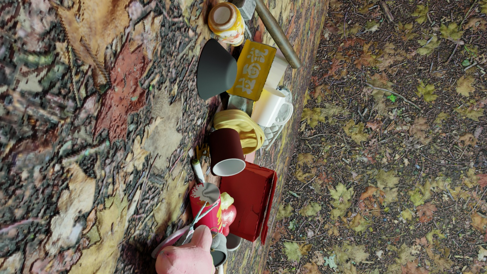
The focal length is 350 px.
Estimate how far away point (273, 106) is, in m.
0.909
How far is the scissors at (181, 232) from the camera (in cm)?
70.5
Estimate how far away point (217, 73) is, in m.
0.682
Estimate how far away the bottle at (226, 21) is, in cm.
68.0
